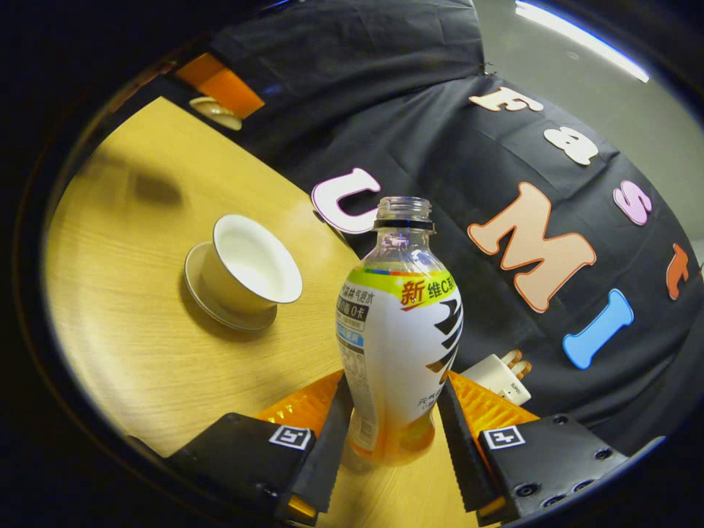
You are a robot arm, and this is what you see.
Input: whether the toaster seen at (503, 378) is farther from the viewer than the bottle seen at (400, 330)
Output: Yes
Input: Quick one: depth of the point at (488, 406)? A rough figure will do. Tell me briefly.
Output: Depth: 8 centimeters.
Input: Could you estimate how far the point at (377, 268) is from the camera? A rough figure will do. Tell me briefly.
Output: Close to 10 centimeters.
Input: Check which of the point at (446, 336) and the point at (332, 227) is farther from the camera. Tell me briefly.
Output: The point at (332, 227), by depth.
Input: For the point at (555, 207) and the point at (312, 304), whose distance to the camera is larger? Answer in a sentence.
Output: The point at (555, 207), it's more distant.
Input: Say how far the bottle seen at (400, 330) is from the toaster seen at (503, 378). A rough figure will do. Answer in a sentence.
Output: The distance is about 49 centimeters.
